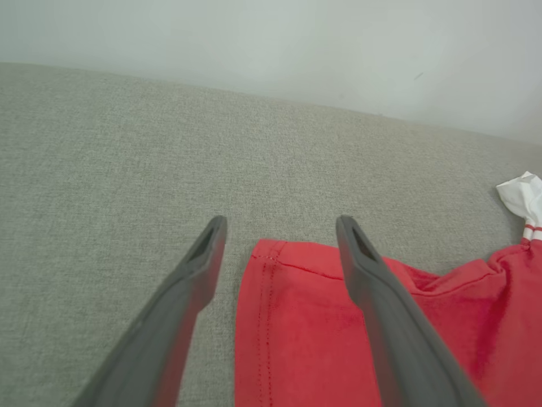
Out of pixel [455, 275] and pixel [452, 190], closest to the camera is pixel [455, 275].
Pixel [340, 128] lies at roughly 0.274 m from the camera.
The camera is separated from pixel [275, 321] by 0.149 m.
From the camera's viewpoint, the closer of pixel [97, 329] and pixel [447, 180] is pixel [97, 329].
